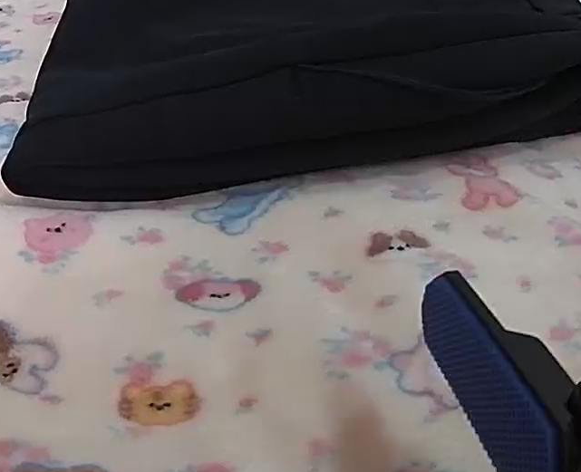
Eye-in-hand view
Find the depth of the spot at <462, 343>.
10.4 centimeters.
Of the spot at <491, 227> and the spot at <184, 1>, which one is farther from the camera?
The spot at <184, 1>.
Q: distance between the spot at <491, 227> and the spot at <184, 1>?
20.0 centimeters.
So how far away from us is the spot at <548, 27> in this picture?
24.0 centimeters.
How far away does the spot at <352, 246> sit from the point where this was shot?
19.9 centimeters.
